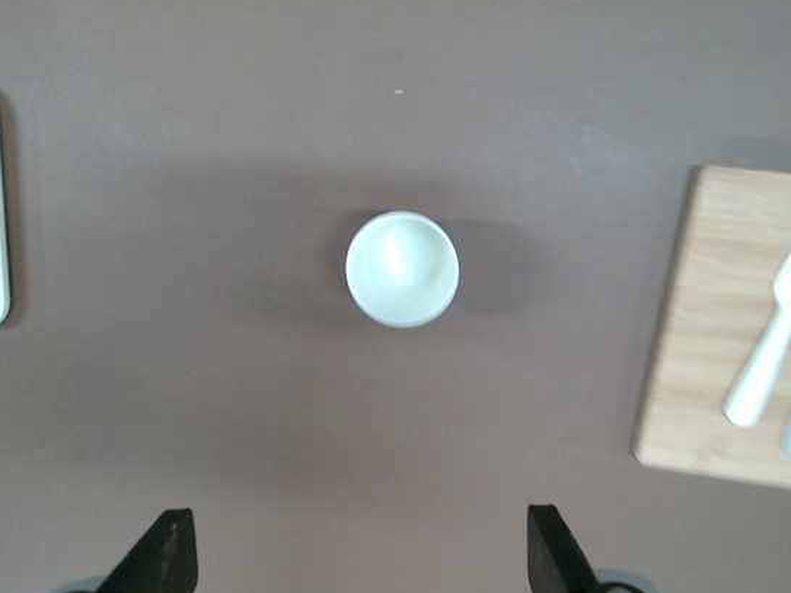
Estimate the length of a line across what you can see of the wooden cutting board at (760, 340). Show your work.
True span ≈ 24.0 cm
Opposite edges: (746, 481), (777, 172)
Span in the image = √((777 - 746)² + (481 - 172)²) = 311 px
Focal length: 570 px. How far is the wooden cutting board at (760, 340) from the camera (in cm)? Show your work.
Distance from the camera = focal length · true span / span in the image = 570 · 24.0 / 311 = 44.0 cm
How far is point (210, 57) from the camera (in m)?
0.44
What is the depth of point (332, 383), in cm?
49.0
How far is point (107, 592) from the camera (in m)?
0.11
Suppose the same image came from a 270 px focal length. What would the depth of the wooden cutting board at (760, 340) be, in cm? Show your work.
Distance from the camera = focal length · true span / span in the image = 270 · 24.0 / 311 = 20.8 cm
